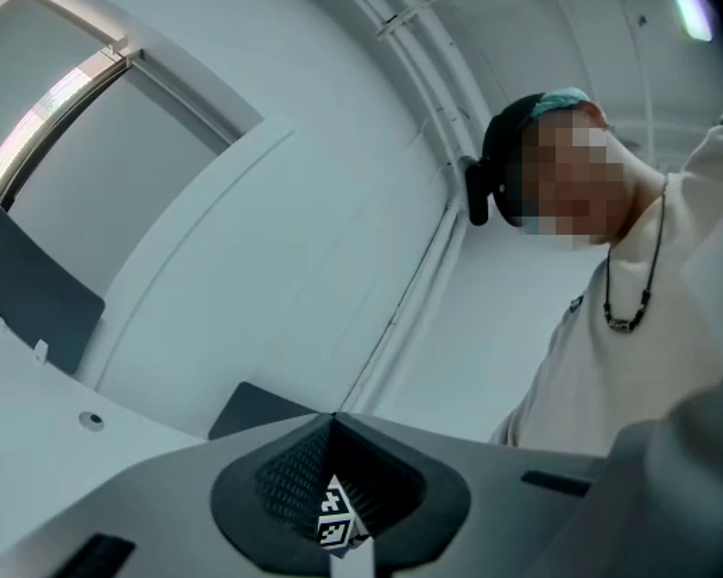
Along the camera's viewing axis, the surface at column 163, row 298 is 462 millimeters out.
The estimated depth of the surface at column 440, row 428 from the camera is 875 millimeters.
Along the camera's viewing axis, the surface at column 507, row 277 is 1195 millimeters out.
